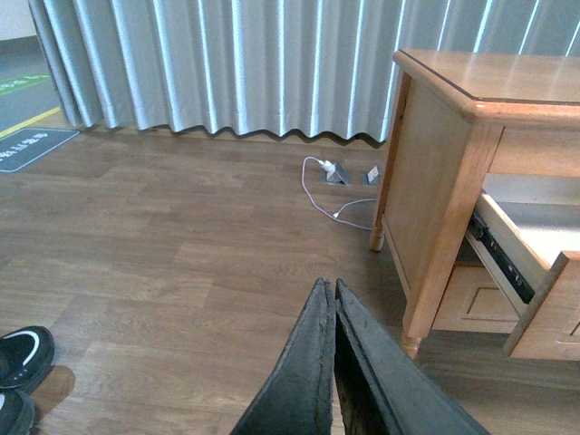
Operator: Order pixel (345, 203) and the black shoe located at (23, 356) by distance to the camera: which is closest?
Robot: the black shoe located at (23, 356)
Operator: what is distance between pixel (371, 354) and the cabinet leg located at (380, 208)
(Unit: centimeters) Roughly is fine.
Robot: 91 cm
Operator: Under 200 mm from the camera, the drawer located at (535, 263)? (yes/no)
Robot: no
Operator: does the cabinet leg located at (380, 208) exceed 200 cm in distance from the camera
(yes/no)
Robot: no
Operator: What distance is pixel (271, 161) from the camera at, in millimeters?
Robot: 1529 mm
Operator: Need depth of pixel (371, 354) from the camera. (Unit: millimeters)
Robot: 69 mm
